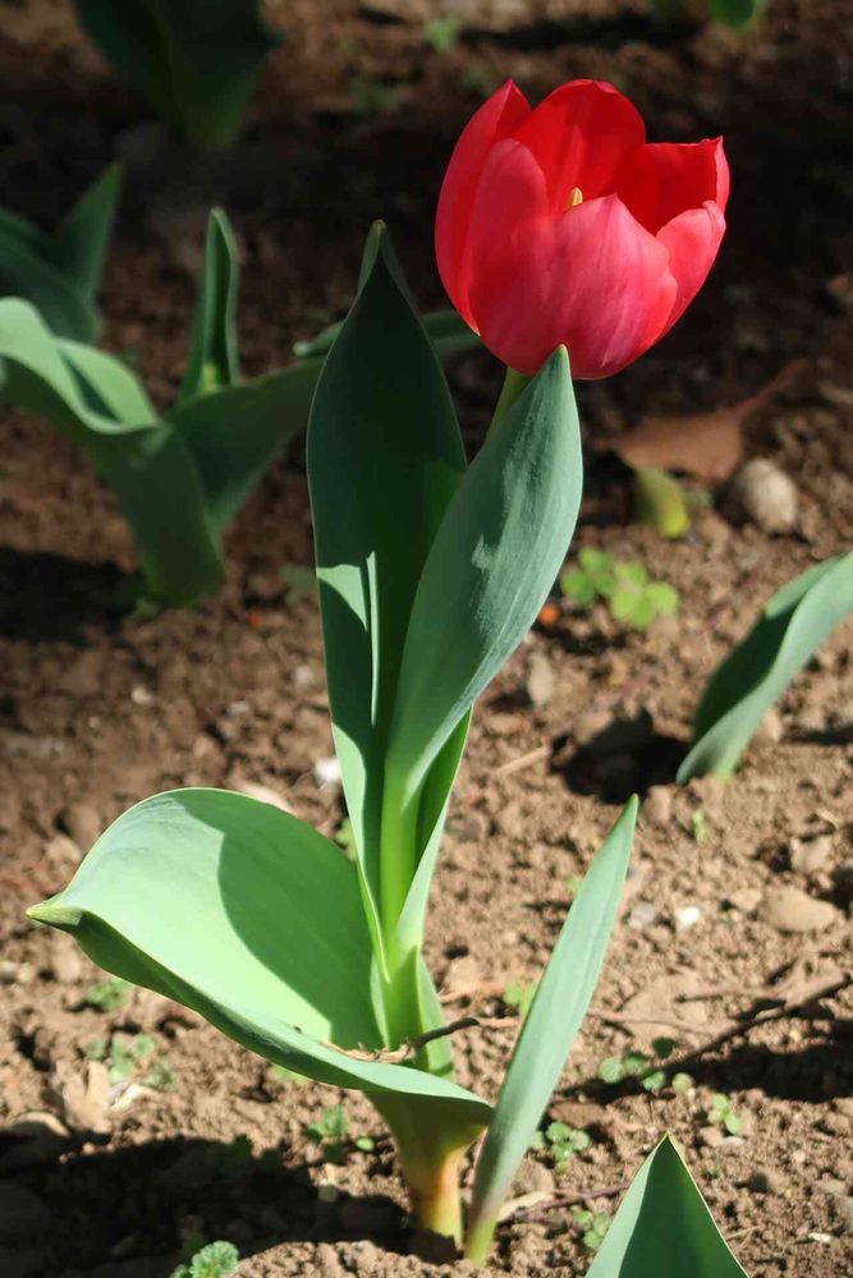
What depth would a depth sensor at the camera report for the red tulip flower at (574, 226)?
435mm
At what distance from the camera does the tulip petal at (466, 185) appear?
454mm
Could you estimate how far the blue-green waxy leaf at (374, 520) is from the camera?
515mm
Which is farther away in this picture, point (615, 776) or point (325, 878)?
point (615, 776)
